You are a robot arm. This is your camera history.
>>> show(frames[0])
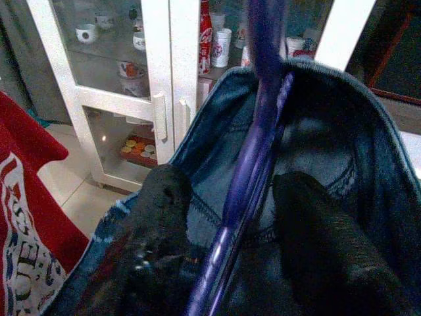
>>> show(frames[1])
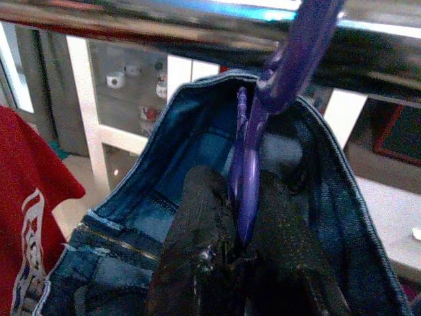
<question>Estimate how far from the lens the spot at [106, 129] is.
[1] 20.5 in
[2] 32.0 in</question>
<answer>[2]</answer>
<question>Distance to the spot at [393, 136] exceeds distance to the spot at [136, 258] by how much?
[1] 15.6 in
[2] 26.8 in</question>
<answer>[1]</answer>
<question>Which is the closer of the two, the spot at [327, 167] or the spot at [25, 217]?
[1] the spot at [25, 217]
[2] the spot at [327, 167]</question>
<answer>[2]</answer>
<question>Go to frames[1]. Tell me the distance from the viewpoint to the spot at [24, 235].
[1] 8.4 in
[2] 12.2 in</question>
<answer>[2]</answer>
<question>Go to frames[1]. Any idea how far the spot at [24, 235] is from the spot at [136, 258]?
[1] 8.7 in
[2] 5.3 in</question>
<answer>[1]</answer>
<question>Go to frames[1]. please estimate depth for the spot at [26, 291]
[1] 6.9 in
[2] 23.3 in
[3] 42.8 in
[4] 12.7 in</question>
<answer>[4]</answer>
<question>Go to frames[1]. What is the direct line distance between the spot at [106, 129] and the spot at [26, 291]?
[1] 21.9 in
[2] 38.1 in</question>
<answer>[1]</answer>
